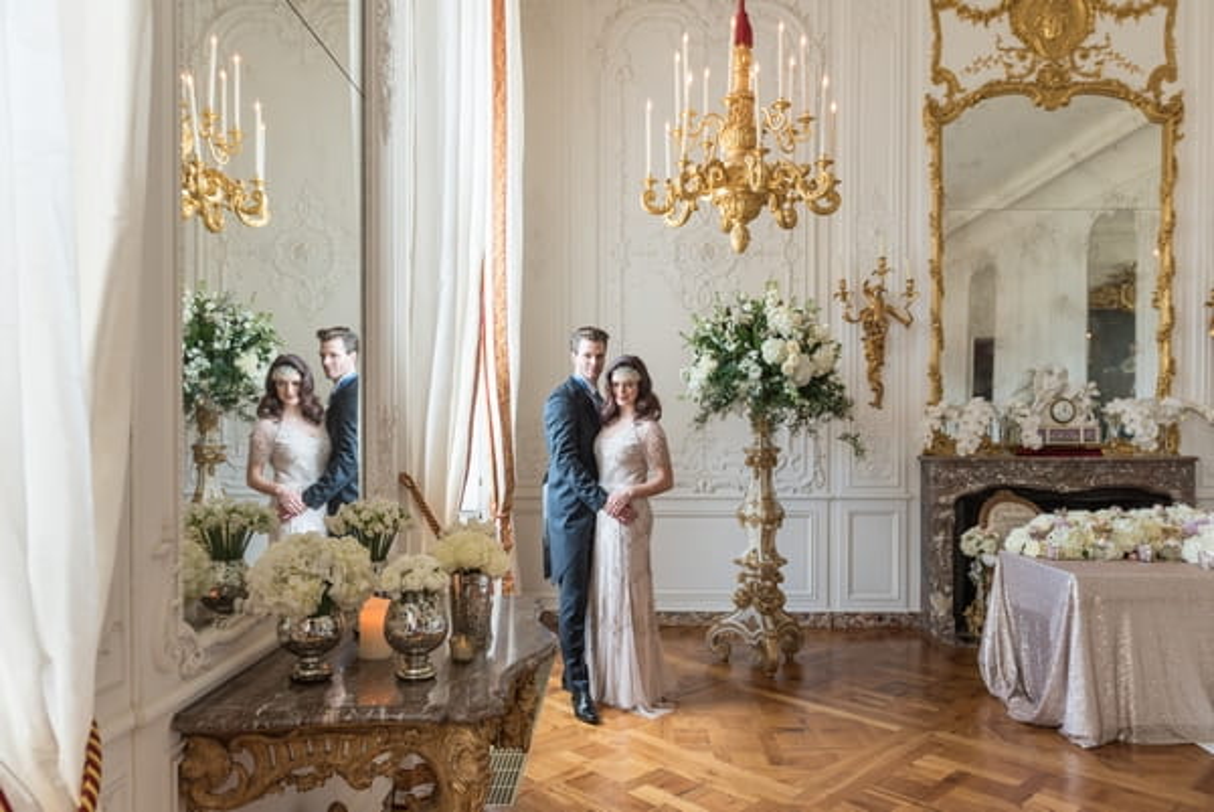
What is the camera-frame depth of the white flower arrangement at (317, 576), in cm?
194.1
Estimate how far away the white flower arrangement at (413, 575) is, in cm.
204.9
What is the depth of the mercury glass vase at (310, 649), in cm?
197.9
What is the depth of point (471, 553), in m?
2.26
